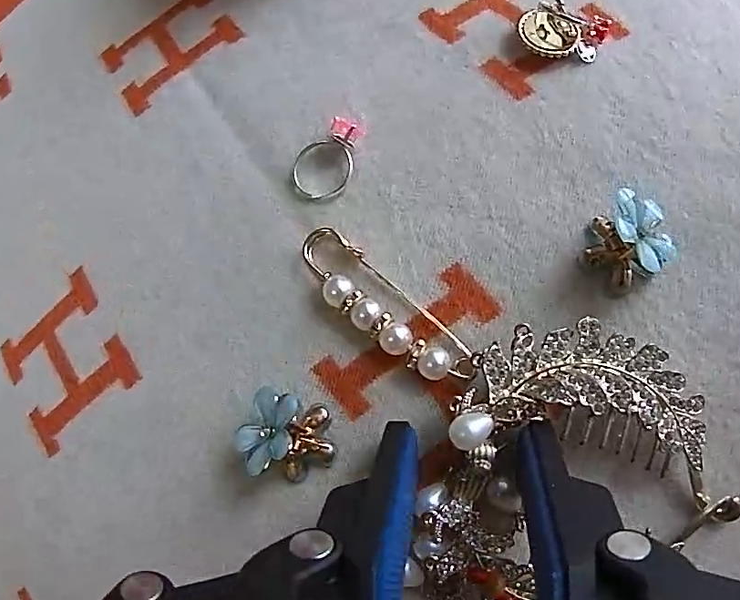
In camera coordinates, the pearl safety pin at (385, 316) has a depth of 13 cm.
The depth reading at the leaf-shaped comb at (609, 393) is 12 cm.
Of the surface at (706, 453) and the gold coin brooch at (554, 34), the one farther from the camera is the gold coin brooch at (554, 34).
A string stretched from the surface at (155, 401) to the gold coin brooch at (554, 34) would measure 15 cm.
